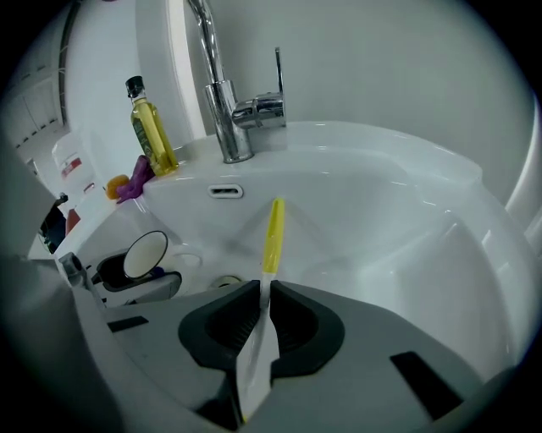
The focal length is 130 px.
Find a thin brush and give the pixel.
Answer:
(271, 238)

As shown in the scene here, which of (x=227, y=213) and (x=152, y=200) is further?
(x=152, y=200)

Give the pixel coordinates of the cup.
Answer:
(146, 254)

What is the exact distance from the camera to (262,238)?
6.83 inches

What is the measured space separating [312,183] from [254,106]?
11.0cm

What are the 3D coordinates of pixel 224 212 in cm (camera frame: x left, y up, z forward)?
(6.1, 0.5, 16.6)

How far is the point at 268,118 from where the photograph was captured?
123 millimetres

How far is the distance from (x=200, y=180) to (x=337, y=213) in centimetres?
17.4

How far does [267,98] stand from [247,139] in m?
0.057

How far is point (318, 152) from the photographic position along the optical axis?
15.5cm

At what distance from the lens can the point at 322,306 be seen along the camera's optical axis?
62 mm

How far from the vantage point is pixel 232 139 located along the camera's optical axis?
0.146 m

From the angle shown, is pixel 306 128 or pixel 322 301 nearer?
pixel 322 301

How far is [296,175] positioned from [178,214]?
0.207m

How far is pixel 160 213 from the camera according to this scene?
0.693 ft

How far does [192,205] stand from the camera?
17.6cm

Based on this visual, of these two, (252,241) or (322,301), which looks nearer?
(322,301)

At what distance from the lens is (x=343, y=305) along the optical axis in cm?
6.0

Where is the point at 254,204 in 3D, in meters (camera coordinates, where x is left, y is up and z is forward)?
(0.019, 0.014, 0.150)
